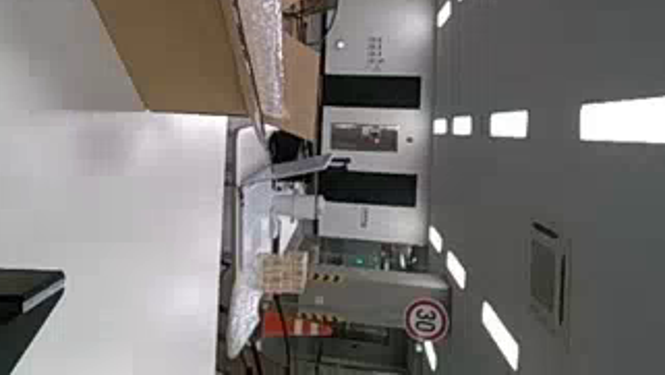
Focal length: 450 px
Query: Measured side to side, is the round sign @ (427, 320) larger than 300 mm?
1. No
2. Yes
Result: 2. Yes
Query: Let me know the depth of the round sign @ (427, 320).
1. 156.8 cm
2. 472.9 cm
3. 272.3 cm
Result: 2. 472.9 cm
